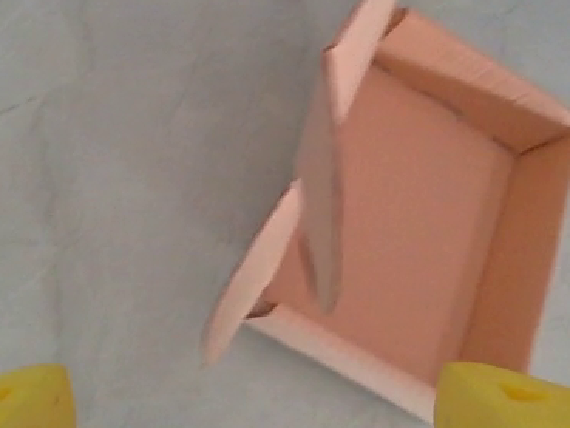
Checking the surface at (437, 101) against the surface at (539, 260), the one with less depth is the surface at (539, 260).
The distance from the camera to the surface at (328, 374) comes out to 0.27 m.
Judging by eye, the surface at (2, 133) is 0.26 m from the camera.
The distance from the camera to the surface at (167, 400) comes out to 0.25 m.
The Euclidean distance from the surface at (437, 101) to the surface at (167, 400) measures 0.20 m.
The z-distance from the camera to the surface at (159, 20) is 0.29 m.
